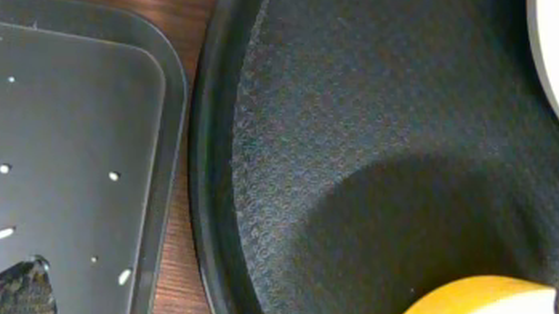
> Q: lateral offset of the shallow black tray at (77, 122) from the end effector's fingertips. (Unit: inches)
left 3
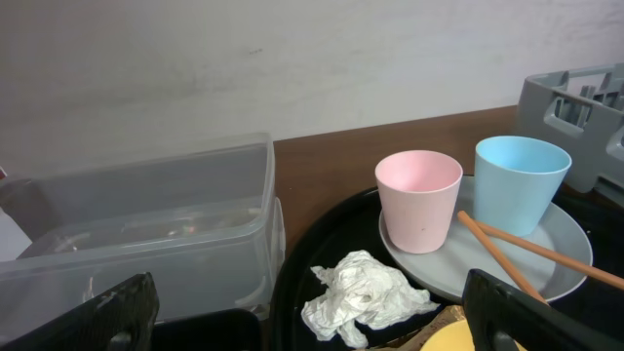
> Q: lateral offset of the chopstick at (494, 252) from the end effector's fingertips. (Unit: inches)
right 6
